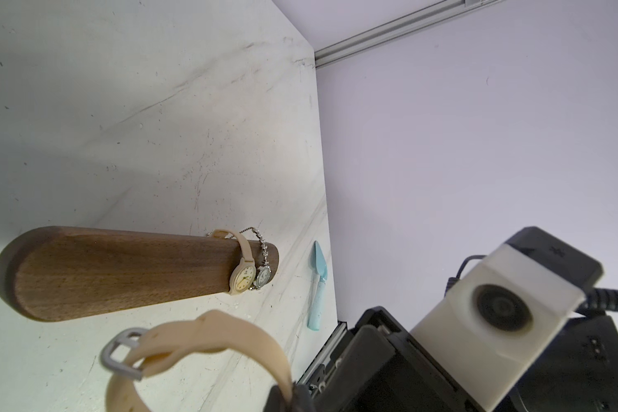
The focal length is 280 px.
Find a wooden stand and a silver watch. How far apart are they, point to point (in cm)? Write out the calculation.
Wooden stand: at (66, 271), depth ≈ 15.2 cm
Silver watch: at (263, 270), depth ≈ 31.3 cm
Offset across the image ≈ 9.3 cm
Depth offset = 31.3 − 15.2 = 16.1 cm
Total distance = √(offset across the image² + depth offset²) = √(9.3² + 16.1²) = 18.6 cm
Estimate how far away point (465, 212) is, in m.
0.681
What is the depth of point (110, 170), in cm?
25.7
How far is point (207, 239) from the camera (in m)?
0.249
